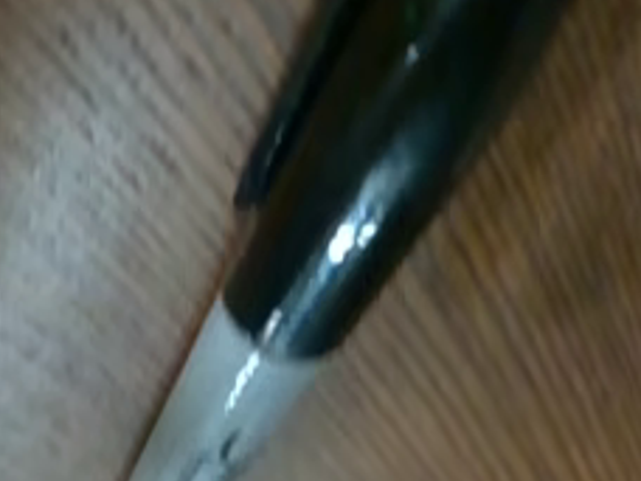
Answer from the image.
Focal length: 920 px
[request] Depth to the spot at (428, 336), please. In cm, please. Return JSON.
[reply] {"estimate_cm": 10.3}
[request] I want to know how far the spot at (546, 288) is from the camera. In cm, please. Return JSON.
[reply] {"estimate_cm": 9.8}
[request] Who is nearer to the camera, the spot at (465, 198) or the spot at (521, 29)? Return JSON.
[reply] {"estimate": "spot at (521, 29)"}
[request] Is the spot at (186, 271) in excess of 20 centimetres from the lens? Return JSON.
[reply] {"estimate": false}
